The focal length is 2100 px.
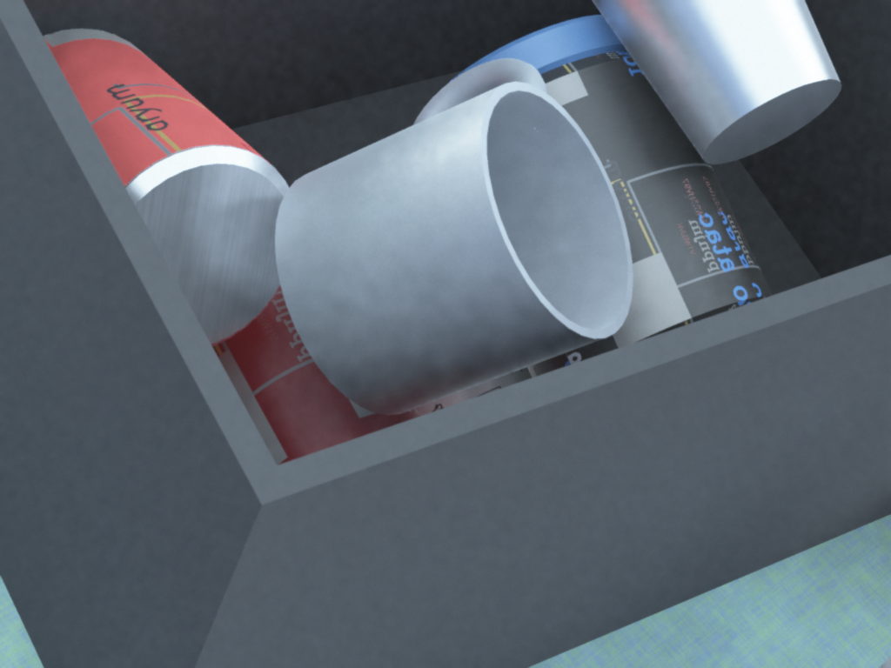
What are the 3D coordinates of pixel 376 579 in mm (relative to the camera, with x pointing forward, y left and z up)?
(586, 19, -69)

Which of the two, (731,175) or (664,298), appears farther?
(731,175)

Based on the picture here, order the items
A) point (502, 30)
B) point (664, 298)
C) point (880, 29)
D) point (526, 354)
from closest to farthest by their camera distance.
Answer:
point (526, 354)
point (664, 298)
point (880, 29)
point (502, 30)

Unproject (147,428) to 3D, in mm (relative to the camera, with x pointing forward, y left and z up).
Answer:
(551, 78, -25)

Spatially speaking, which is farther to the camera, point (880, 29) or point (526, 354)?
point (880, 29)

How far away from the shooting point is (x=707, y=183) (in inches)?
28.39

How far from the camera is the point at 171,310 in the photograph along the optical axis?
52.3 centimetres

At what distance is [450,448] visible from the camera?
0.53 metres

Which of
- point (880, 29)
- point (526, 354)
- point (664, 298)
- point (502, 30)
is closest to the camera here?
point (526, 354)

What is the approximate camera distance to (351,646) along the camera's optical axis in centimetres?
62.5

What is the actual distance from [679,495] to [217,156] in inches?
7.08

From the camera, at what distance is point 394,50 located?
33.73 inches

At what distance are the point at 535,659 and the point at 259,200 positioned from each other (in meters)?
0.20

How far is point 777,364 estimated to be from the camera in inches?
23.79

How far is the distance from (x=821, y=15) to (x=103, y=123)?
1.045 feet

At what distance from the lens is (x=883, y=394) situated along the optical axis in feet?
2.25

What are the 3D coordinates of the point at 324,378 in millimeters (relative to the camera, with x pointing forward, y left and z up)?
(706, 41, -15)

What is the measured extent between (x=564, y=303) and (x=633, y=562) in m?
0.09

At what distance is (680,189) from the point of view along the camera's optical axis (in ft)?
2.33

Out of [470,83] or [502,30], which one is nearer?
[470,83]

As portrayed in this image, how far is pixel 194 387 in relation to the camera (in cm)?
51.5

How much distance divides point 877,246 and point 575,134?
0.22 metres

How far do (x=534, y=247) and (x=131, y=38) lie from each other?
175 millimetres
